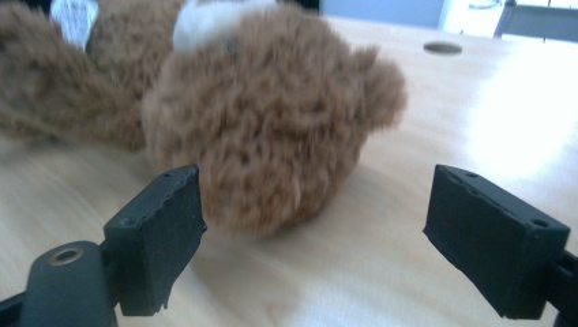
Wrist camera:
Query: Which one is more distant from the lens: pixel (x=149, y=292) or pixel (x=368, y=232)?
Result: pixel (x=368, y=232)
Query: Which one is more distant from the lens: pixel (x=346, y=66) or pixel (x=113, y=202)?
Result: pixel (x=113, y=202)
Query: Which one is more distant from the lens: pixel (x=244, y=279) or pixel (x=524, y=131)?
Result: pixel (x=524, y=131)
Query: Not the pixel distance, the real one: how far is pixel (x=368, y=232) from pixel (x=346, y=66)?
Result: 9.6 cm
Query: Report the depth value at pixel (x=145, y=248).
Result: 6.2 cm
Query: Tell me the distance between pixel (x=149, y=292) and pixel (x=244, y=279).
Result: 9.9 cm
